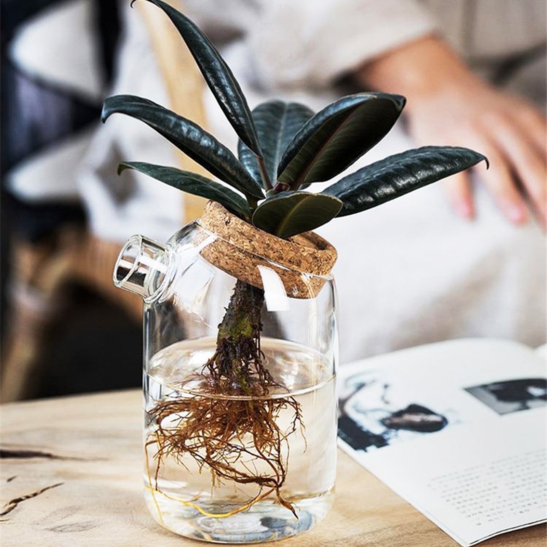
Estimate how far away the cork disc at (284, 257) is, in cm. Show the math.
Edges: (198, 221), (335, 263)
True size ≈ 7.2 cm
Size in pixels = √((335 - 198)² + (263 - 221)²) = 143 px
Focal length ≈ 1380 px
Distance from the camera = focal length × true size / size in pixels = 1380 × 7.2 / 143 = 69.5 cm
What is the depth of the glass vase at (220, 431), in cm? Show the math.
Edges: (213, 205), (262, 542)
True size ≈ 17.6 cm
Size in pixels = √((262 - 213)² + (542 - 205)²) = 341 px
Distance from the camera = focal length × true size / size in pixels = 1380 × 17.6 / 341 = 71.2 cm
